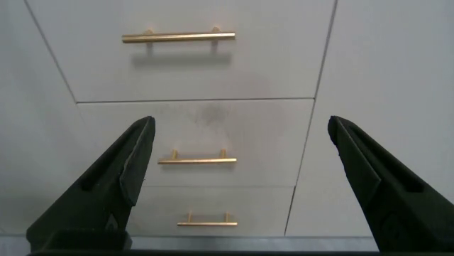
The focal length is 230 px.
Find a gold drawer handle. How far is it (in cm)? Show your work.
Location: (215, 35)
Edges: (122, 36), (234, 33)
Size in the image = sqrt((234 - 122)**2 + (36 - 33)**2) = 112 px
True size ~ 15.0 cm
Distance = focal length * true size / size in the image = 230 * 15.0 / 112 = 30.8 cm
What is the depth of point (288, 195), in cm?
58.4
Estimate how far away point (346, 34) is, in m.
0.327
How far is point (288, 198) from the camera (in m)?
0.592
